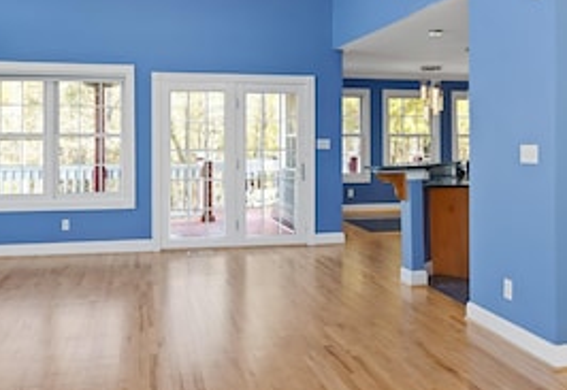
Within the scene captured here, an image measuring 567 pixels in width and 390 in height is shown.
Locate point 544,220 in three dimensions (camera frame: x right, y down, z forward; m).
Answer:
(1.55, 0.14, 3.99)

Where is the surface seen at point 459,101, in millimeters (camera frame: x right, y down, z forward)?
(3273, -1760, 12258)

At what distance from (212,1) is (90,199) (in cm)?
272

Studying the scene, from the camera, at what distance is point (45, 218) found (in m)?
7.80

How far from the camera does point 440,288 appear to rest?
596 centimetres

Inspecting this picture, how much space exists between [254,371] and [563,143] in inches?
86.9

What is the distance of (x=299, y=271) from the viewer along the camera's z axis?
680 cm

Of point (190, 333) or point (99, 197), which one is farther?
point (99, 197)

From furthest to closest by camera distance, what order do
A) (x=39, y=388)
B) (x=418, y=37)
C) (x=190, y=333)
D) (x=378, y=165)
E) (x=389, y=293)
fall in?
(x=378, y=165)
(x=418, y=37)
(x=389, y=293)
(x=190, y=333)
(x=39, y=388)

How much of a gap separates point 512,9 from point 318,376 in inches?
101

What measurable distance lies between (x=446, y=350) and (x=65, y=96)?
17.7 feet

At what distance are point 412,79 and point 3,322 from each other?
346 inches

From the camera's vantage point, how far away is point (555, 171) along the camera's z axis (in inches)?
152

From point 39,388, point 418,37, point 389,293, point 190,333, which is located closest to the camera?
point 39,388

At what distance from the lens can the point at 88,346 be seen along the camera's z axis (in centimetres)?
450

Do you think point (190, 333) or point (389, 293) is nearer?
point (190, 333)

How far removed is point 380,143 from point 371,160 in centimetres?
35

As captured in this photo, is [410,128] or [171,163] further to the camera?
[410,128]

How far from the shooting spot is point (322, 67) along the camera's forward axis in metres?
8.24

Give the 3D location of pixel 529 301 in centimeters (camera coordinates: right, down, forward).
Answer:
(152, 64, 421)

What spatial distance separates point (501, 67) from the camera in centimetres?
440

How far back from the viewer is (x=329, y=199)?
835 centimetres

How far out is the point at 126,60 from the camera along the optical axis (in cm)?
778
